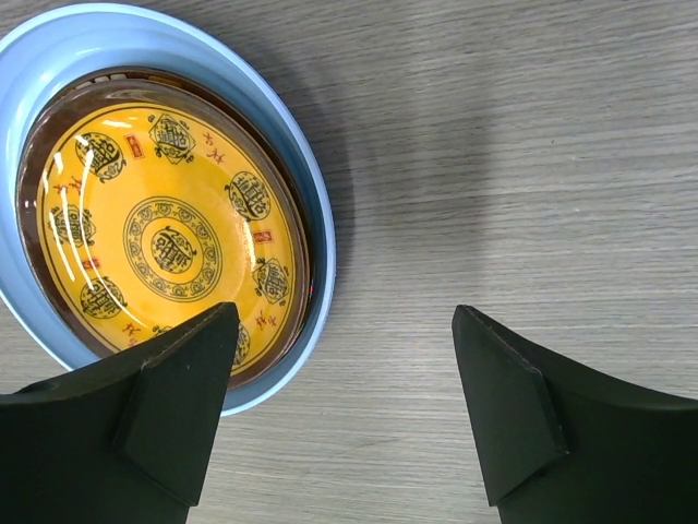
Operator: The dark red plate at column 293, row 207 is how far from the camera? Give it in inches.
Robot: 6.9 inches
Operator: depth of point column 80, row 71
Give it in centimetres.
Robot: 19.0 centimetres
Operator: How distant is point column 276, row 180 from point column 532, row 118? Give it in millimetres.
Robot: 105 millimetres
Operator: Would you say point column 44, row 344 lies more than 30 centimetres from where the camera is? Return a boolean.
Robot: false
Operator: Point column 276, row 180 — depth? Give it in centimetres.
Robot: 17.3 centimetres
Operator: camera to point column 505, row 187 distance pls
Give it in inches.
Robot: 7.0 inches
